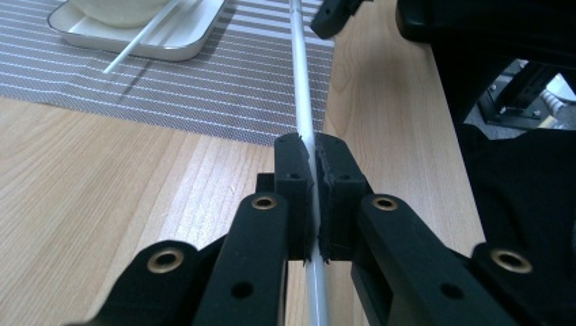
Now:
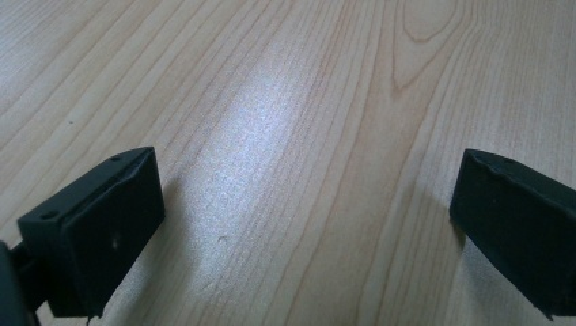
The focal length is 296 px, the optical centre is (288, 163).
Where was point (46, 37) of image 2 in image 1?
[108, 229]
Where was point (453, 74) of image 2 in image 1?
hidden
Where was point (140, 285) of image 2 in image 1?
out of view
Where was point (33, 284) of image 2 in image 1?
on the gripper
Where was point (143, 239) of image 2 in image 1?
on the gripper
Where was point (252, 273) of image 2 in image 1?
out of view
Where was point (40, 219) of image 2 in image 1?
on the gripper
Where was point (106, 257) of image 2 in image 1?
on the gripper
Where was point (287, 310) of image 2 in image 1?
out of view
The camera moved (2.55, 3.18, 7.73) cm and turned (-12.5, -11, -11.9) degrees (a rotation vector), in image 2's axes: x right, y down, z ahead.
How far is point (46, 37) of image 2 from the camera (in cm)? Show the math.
In image 1: (108, 229)
Lens distortion: small
Without the rotation = (108, 229) rotated by (12.5, 11, 11.9) degrees = (178, 132)
Parallax in x = 178 - 46 = 132 px
Pixels from centre = 178 - 288 = -110 px
Depth = (focal length × move right - pixels from centre × move ahead) / parallax = (296 × 2.55 - (-110) × 7.73) / 132 = (754.8 - (-850.3)) / 132 = 1605.1 / 132 = 12.2 cm
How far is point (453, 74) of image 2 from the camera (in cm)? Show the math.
In image 1: hidden, so can't triangulate
Depth by eye ≈ 11.8 cm
